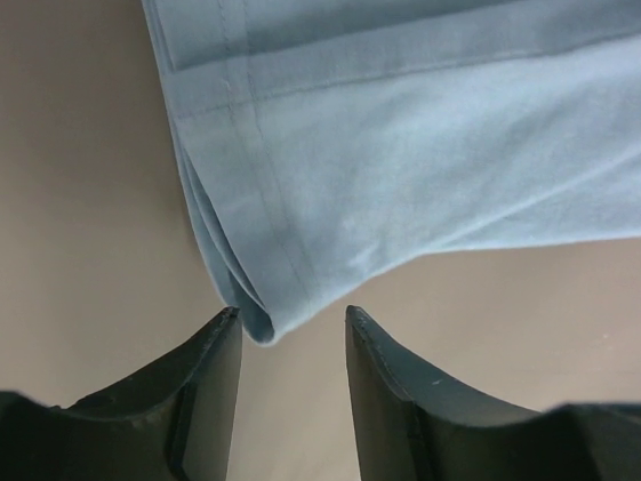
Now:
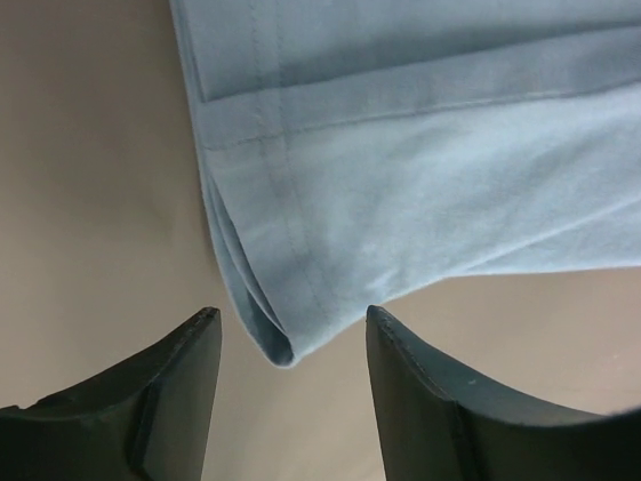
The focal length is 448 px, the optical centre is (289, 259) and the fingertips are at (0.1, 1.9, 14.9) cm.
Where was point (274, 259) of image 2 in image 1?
[252, 235]
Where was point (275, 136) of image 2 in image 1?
[244, 103]
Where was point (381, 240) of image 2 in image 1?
[360, 214]
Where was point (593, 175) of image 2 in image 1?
[568, 141]
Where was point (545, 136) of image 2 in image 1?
[517, 101]
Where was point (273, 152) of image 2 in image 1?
[243, 121]
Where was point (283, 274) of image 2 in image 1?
[262, 250]
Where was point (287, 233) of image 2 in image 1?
[264, 207]
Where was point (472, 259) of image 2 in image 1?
[452, 232]
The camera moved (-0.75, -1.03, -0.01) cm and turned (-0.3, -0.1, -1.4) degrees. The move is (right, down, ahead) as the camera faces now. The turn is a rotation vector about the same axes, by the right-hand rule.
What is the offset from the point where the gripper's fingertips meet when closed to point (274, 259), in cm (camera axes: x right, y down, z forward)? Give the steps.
Match in image 1: (252, 235)
Lens distortion: small
Corrected for the turn = (252, 235) rotated by (0.3, 0.1, 1.4) degrees = (253, 232)
Parallax in y = 232 - 259 = -27 px
Pixels from centre = 232 - 259 = -27 px
Depth = (focal length × move down - pixels from centre × move ahead) / parallax = (448 × (-1.03) - (-27) × (-0.01)) / (-27) = (-461.44 - 0.27) / (-27) = -461.71 / (-27) = 17.1 cm
Right of the camera = (x - centre x) × depth / focal length = (274 - 289) × 17.1 / 448 = -0.6 cm
Down from the camera = (y - centre y) × depth / focal length = (259 - 259) × 17.1 / 448 = 0.0 cm
From the fingertips = (right, down, depth) - fingertips = (-0.6, 0.0, 17.1) - (0.1, 1.9, 14.9) = (-0.7, -1.9, 2.2) cm
Between the fingers? no
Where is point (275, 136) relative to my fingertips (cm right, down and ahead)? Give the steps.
Match in image 1: (244, 103)
Lens distortion: small
Corrected for the turn = (244, 103) rotated by (0.3, 0.1, 1.4) degrees = (249, 99)
Parallax in y = 99 - 136 = -37 px
Pixels from centre = 99 - 259 = -160 px
Depth = (focal length × move down - pixels from centre × move ahead) / parallax = (448 × (-1.03) - (-160) × (-0.01)) / (-37) = (-461.44 - 1.6) / (-37) = -463.04 / (-37) = 12.5 cm
Right of the camera = (x - centre x) × depth / focal length = (275 - 289) × 12.5 / 448 = -0.4 cm
Down from the camera = (y - centre y) × depth / focal length = (136 - 259) × 12.5 / 448 = -3.4 cm
From the fingertips = (right, down, depth) - fingertips = (-0.4, -3.4, 12.5) - (0.1, 1.9, 14.9) = (-0.5, -5.3, -2.4) cm
Between the fingers? no
